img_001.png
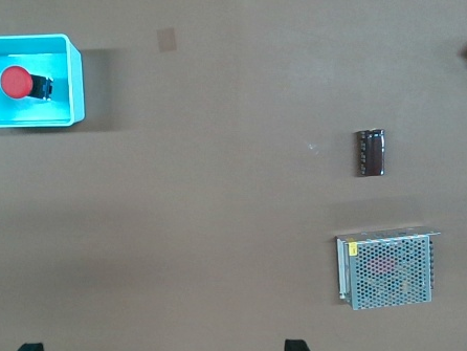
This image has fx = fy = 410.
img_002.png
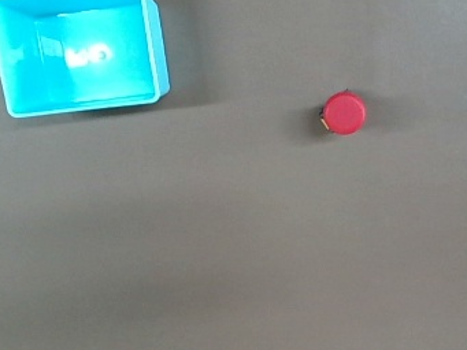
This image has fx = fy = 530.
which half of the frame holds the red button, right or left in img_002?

right

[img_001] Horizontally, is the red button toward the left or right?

left

